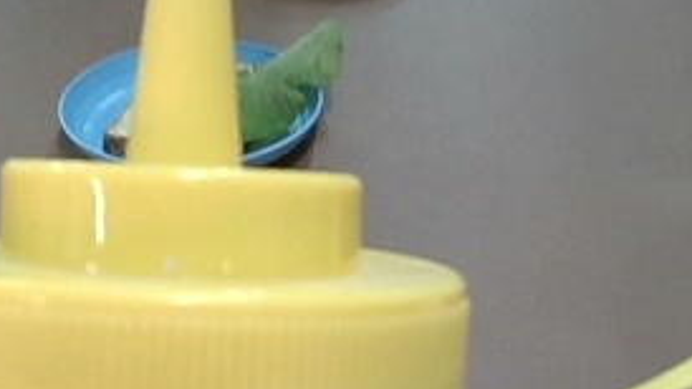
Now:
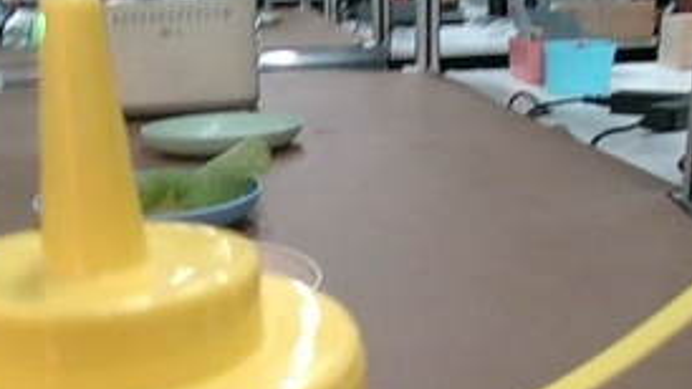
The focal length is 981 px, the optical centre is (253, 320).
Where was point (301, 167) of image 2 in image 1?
[403, 18]
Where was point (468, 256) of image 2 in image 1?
[532, 279]
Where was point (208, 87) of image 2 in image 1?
out of view
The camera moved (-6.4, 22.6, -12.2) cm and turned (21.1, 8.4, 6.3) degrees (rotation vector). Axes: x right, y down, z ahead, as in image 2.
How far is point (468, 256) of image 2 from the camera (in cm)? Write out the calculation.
In image 1: (532, 279)
Lens distortion: small
Without the rotation = (532, 279) rotated by (-21.1, -8.4, -6.3) degrees = (404, 624)
Disparity in y = 624 - 256 = 368 px
Pixels from centre = 624 - 320 = 304 px
Depth = (focal length * move down - pixels from centre * move ahead) / disparity = (981 * 22.6 - 304 * (-12.2)) / 368 = (22170.6 - (-3708.8)) / 368 = 25879.4 / 368 = 70.3 cm
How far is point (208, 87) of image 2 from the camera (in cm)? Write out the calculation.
In image 1: out of view, so can't triangulate
Depth: about 143.5 cm
